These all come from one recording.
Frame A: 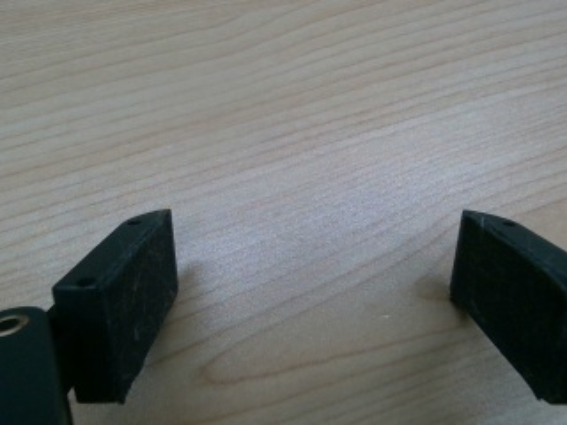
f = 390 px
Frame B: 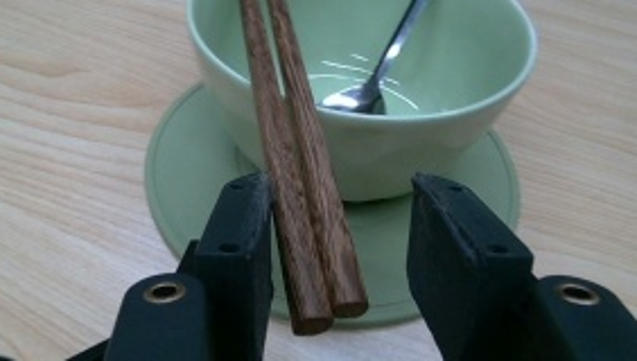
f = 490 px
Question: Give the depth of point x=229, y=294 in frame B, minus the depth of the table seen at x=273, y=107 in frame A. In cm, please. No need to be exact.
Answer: -7 cm.

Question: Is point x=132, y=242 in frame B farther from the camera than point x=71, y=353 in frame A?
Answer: Yes.

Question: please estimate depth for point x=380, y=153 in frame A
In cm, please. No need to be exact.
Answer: 13 cm.

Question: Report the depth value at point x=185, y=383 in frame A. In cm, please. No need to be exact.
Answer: 10 cm.

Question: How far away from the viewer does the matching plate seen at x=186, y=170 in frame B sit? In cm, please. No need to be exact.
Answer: 20 cm.

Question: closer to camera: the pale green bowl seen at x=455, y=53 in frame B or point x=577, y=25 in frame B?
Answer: The pale green bowl seen at x=455, y=53 in frame B.

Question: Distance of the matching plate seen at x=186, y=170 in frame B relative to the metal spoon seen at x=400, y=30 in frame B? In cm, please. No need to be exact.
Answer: 11 cm.

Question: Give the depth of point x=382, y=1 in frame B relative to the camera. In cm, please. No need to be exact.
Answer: 22 cm.

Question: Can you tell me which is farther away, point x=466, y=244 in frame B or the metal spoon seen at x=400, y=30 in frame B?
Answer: The metal spoon seen at x=400, y=30 in frame B.

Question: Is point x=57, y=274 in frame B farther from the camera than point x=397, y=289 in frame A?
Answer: Yes.

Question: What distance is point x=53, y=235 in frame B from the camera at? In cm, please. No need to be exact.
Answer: 18 cm.

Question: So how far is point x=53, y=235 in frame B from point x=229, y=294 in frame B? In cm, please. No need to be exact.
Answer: 14 cm.

